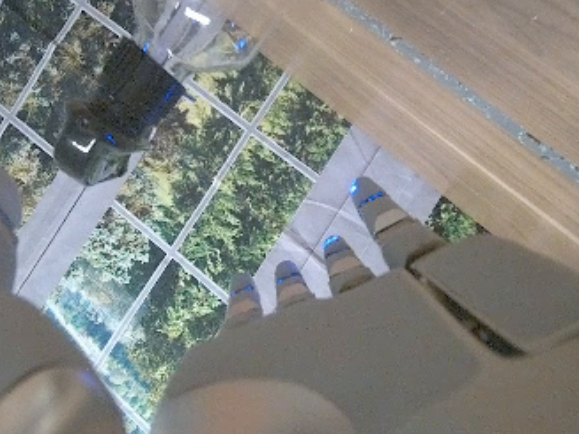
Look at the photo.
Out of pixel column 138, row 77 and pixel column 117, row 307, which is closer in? In the depth comparison of pixel column 138, row 77 and pixel column 117, row 307, the closer one is pixel column 138, row 77.
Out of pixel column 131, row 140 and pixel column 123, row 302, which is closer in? In the depth comparison of pixel column 131, row 140 and pixel column 123, row 302, the closer one is pixel column 131, row 140.
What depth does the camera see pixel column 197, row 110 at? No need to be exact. Looking through the camera, pixel column 197, row 110 is about 0.57 m away.
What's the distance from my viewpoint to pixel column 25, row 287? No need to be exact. From the lens, pixel column 25, row 287 is about 0.59 m away.
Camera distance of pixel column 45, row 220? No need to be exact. Relative to the camera, pixel column 45, row 220 sits at a depth of 0.59 m.
